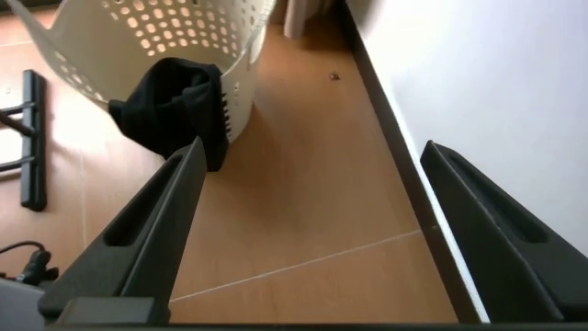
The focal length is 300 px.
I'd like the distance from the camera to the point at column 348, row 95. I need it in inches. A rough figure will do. 35 inches
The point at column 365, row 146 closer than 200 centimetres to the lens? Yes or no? yes
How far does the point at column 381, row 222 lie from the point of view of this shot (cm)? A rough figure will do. 73 centimetres
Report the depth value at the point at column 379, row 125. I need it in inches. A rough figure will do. 33 inches
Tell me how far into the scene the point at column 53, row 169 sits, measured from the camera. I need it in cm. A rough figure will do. 72 centimetres
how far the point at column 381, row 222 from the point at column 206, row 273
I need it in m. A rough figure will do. 0.43 metres
